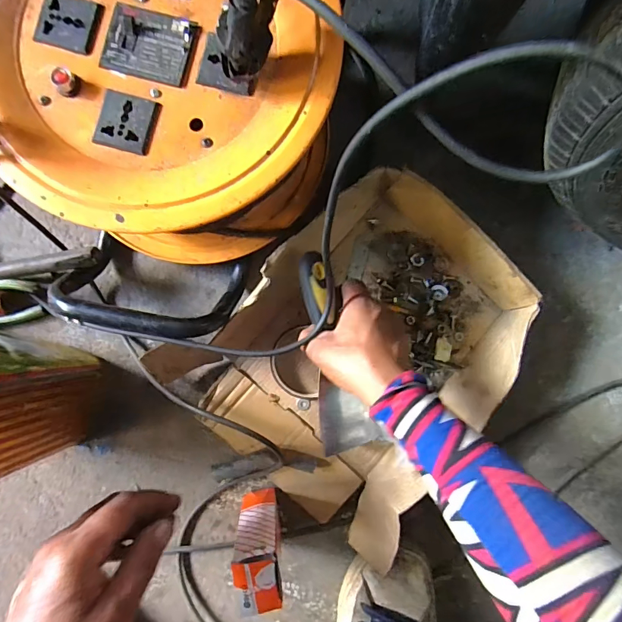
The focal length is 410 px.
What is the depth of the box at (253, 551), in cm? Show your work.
Opposite edges: (252, 491), (258, 614)
Physical size parallel to the image plane ≈ 12.1 cm
Size in the image = sqrt((258 - 252)^2 + (614 - 491)^2) = 123 px
Depth = focal length * physical size / size in the image = 410 * 12.1 / 123 = 40.3 cm
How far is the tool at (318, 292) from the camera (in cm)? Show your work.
Opposite edges: (313, 251), (331, 323)
Physical size parallel to the image plane ≈ 7.5 cm
Size in the image = sqrt((331 - 313)^2 + (323 - 251)^2) = 74 px
Depth = focal length * physical size / size in the image = 410 * 7.5 / 74 = 41.6 cm
